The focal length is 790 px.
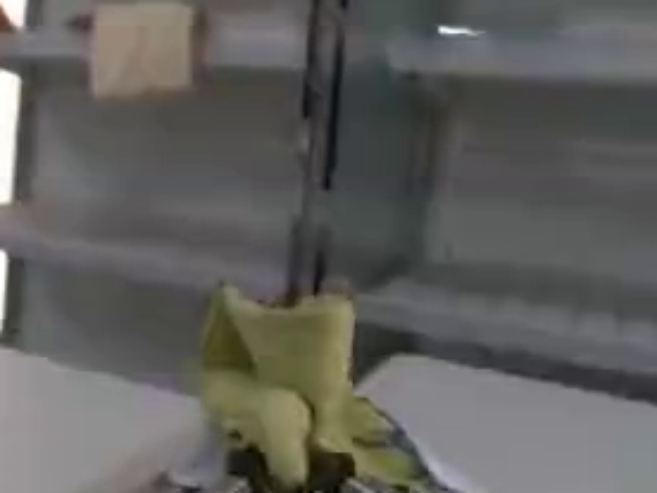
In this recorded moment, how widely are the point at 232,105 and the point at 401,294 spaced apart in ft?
2.035

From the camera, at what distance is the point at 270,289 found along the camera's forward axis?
3.899ft

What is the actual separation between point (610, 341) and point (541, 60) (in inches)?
14.86

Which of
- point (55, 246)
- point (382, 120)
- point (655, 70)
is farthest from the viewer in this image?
point (55, 246)

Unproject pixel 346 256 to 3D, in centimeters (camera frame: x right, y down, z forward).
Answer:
(2.2, 1.5, 115.5)

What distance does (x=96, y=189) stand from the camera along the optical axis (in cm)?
176.3

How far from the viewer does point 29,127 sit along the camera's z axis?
1806 millimetres

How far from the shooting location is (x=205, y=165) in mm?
1658

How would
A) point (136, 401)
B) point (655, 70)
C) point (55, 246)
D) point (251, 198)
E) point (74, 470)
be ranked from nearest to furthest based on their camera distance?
point (74, 470) → point (136, 401) → point (655, 70) → point (55, 246) → point (251, 198)

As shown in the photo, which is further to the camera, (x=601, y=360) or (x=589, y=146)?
(x=589, y=146)

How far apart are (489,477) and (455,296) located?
2.546ft

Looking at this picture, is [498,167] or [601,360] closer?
[601,360]

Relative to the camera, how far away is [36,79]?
179.0 centimetres

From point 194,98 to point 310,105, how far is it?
2.173ft

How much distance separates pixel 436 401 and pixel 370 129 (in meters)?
0.647

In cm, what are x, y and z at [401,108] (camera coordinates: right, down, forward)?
(11.2, -22.2, 129.7)

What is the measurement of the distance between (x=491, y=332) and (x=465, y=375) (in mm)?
468

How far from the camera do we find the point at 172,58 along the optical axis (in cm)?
124.1

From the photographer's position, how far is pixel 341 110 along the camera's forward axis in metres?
1.067

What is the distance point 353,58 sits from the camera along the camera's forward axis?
1.078 metres

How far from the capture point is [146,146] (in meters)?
1.707

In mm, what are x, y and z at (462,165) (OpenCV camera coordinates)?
(238, -145, 1466)

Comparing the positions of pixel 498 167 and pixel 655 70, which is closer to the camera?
pixel 655 70
